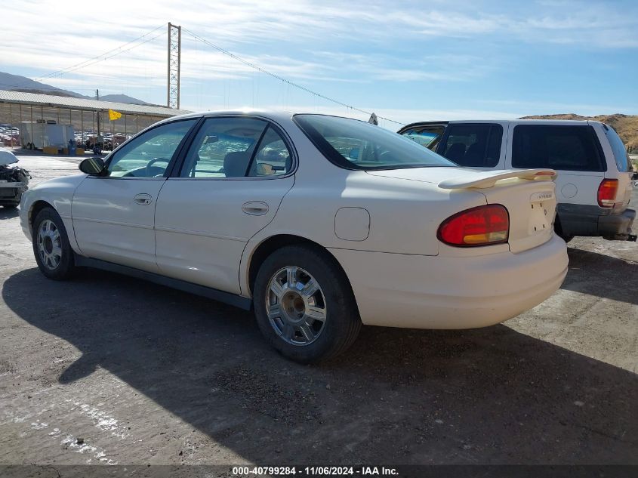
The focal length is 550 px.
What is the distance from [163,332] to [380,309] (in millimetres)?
1724

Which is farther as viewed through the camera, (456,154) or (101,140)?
(101,140)

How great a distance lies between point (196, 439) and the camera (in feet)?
8.45

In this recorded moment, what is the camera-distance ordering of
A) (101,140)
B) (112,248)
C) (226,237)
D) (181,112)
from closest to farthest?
(226,237), (112,248), (101,140), (181,112)

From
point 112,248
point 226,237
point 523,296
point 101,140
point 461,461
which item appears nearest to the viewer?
point 461,461

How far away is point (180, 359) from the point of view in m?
3.51

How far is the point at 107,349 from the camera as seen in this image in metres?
3.62

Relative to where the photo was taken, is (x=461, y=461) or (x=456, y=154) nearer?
(x=461, y=461)

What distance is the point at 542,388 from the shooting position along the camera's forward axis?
3.20 meters

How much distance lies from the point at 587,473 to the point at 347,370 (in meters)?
1.41

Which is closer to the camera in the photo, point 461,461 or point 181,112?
point 461,461

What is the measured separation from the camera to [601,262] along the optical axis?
7023mm

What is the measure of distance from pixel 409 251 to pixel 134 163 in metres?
2.78

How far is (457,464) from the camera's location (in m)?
2.42

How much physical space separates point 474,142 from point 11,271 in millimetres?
5509

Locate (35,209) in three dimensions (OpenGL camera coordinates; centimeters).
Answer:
(-280, 29, -548)

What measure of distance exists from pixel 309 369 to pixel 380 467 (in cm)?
105

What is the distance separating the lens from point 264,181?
11.9ft

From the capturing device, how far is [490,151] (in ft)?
22.7

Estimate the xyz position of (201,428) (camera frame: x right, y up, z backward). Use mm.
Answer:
(-568, -913, -2674)

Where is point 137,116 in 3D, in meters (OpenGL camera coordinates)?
(-15.26, 10.26, -46.53)

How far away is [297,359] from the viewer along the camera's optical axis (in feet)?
11.2

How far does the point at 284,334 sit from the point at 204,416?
86 centimetres
